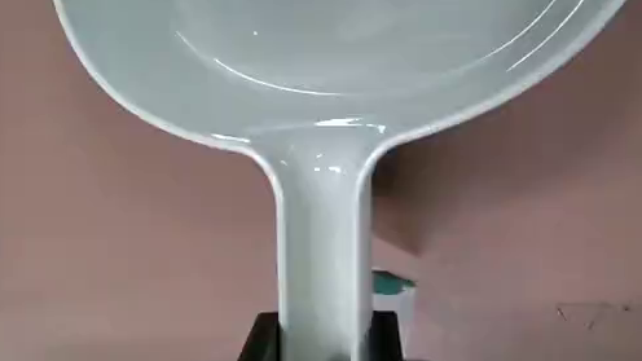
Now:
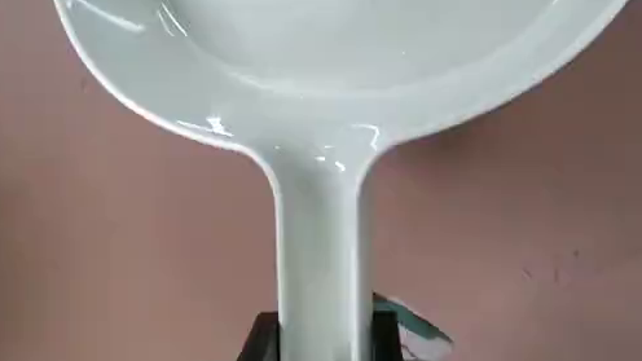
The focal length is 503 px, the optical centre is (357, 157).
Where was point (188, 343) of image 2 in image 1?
[94, 269]
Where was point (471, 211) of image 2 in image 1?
[523, 229]
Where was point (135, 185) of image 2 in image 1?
[54, 45]
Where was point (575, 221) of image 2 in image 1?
out of view
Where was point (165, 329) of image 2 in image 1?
[64, 243]
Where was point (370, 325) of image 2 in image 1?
on the gripper
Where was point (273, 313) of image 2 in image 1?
on the gripper
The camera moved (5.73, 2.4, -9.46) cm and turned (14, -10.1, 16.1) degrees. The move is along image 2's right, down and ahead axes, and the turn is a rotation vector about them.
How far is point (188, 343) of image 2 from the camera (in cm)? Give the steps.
Match in image 1: (94, 269)
Lens distortion: small
Corrected for the turn = (94, 269) rotated by (-14, 10.1, -16.1) degrees = (236, 455)
Shift in y = 455 − 343 = 112 px
Pixels from centre = 455 − 157 = 298 px
Depth = (focal length × move down − pixels from centre × move ahead) / shift = (503 × 2.4 − 298 × (-9.46)) / 112 = (1207.2 − (-2819.08)) / 112 = 4026.28 / 112 = 35.9 cm
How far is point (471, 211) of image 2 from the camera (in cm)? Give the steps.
Match in image 1: (523, 229)
Lens distortion: small
Corrected for the turn = (523, 229) rotated by (-14, 10.1, -16.1) degrees = (676, 301)
Shift in x = 676 − 471 = 205 px
Pixels from centre = 676 − 357 = 319 px
Depth = (focal length × move right − pixels from centre × move ahead) / shift = (503 × 5.73 − 319 × (-9.46)) / 205 = (2882.19 − (-3017.74)) / 205 = 5899.93 / 205 = 28.8 cm
